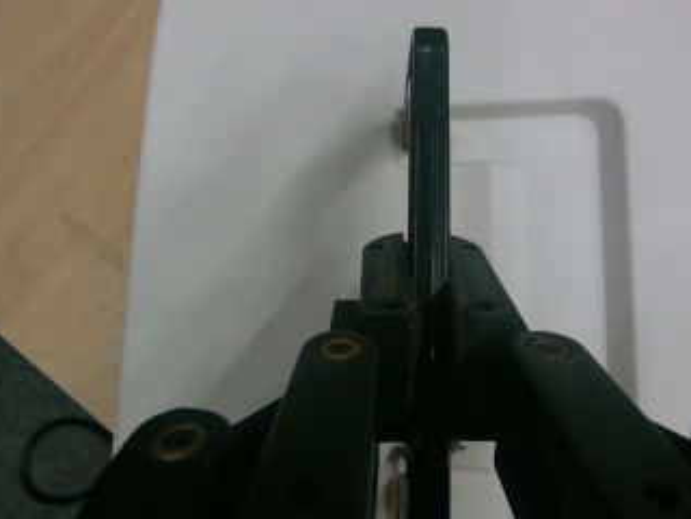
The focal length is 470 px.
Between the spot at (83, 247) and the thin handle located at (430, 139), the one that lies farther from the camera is the spot at (83, 247).
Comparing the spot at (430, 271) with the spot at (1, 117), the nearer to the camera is the spot at (430, 271).
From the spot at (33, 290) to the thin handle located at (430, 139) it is 12.4 in.
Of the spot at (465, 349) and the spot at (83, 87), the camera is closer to the spot at (465, 349).
